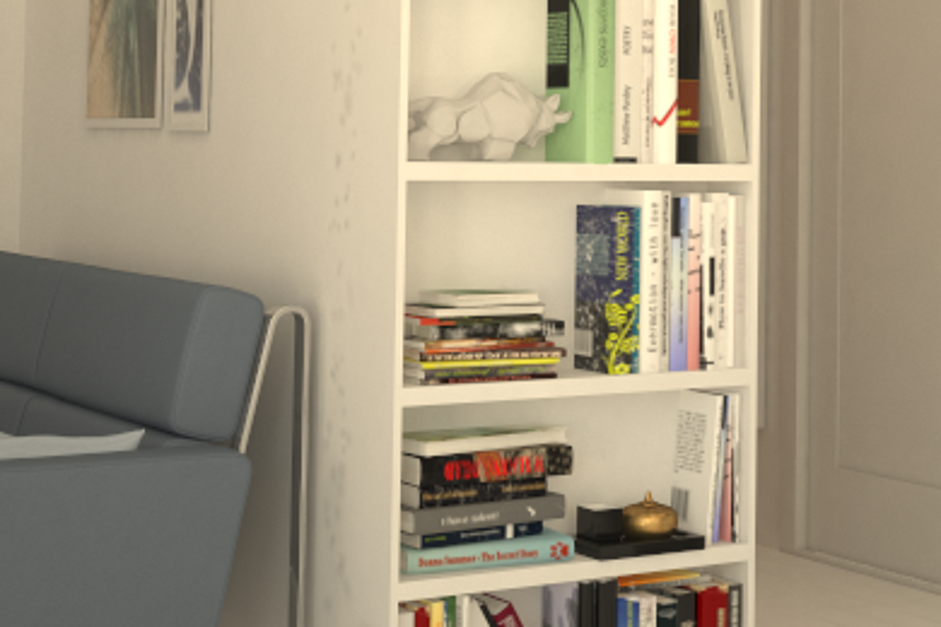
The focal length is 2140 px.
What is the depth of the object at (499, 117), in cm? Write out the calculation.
Edge pixels: (409, 115), (570, 118)
Actual size ≈ 26.8 cm
Apparent size = √((570 - 409)² + (118 - 115)²) = 161 px
Depth = focal length × actual size / apparent size = 2140 × 26.8 / 161 = 356.2 cm
